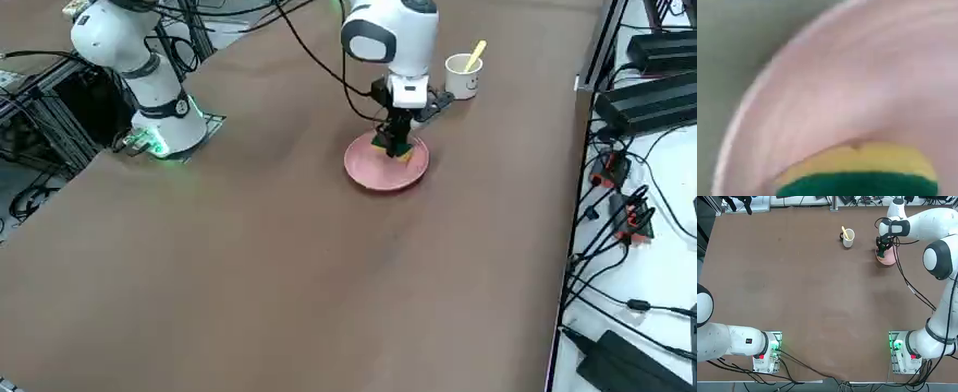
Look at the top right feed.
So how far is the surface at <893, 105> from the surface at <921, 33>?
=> 31 mm
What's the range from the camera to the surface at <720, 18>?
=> 158 mm
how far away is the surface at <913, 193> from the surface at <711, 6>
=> 105 mm
